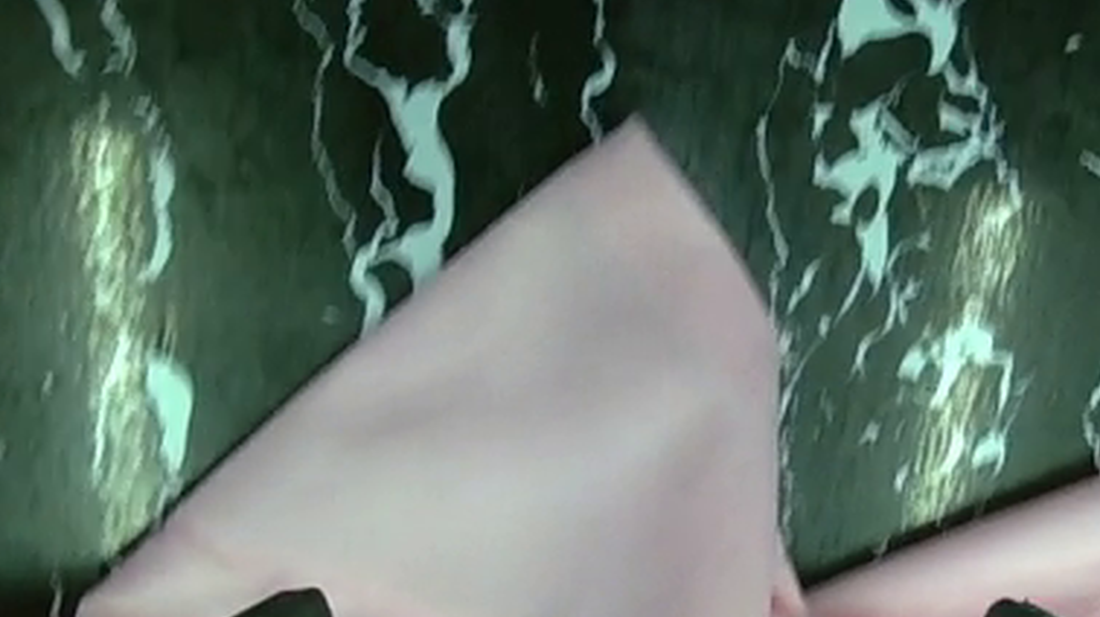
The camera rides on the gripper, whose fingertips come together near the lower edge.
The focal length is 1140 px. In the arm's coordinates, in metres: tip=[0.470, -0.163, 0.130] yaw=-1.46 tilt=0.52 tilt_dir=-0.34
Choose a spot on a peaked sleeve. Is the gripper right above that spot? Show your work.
Peaked sleeve: pixel (580, 429)
Spot straight below the gripper: (543, 361)
Offset right in the picture ≈ 0.007 m
Offset up in the picture ≈ -0.015 m
Picture right, in the arm's axes = (cos(yaw), sin(yaw)) = (cos(-1.46), sin(-1.46)) = (0.111, -0.994)
Picture up, in the arm's axes = (-sin(yaw), cos(yaw)) = (0.994, 0.111)
Move = offset right × picture right + offset up × picture up = 0.007 × (0.111, -0.994) + (-0.015) × (0.994, 0.111) = (-0.014, -0.009) m
New position = tip + move = (0.470, -0.163) + (-0.014, -0.009) = (0.456, -0.172) m
Distance to move = √((-0.014)² + (-0.009)²) = 0.017 m
Lined up (within 0.02 m)? 0.017 < 0.02, so yes
